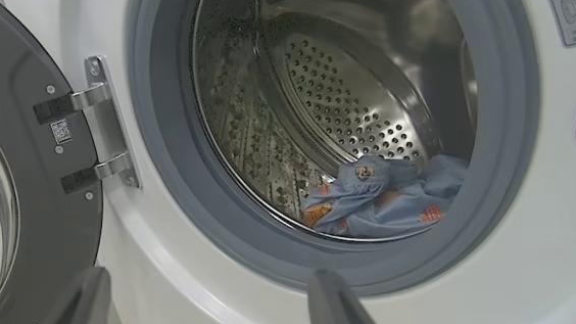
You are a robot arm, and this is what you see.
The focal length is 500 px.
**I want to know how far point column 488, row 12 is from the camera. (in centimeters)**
31.3 cm

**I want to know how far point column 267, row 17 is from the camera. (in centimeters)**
80.3 cm

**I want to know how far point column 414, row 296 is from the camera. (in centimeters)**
41.2 cm

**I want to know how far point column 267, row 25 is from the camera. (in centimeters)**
80.7 cm

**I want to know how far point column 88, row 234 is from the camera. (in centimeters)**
49.1 cm

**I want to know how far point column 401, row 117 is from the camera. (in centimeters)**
74.5 cm

